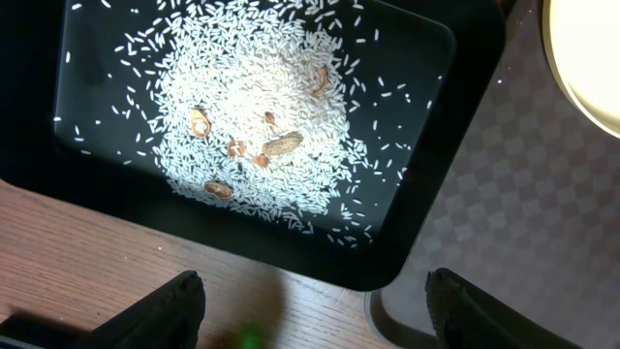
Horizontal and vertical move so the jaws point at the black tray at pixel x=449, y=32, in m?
0.087 m right, 0.066 m up
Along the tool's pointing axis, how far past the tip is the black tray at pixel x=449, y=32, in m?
0.146 m
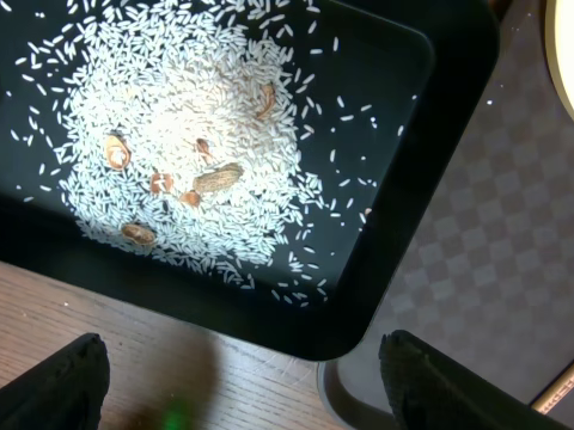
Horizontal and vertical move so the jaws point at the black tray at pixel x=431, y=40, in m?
0.096 m right, 0.066 m up
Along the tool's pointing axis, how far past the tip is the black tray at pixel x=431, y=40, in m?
0.142 m
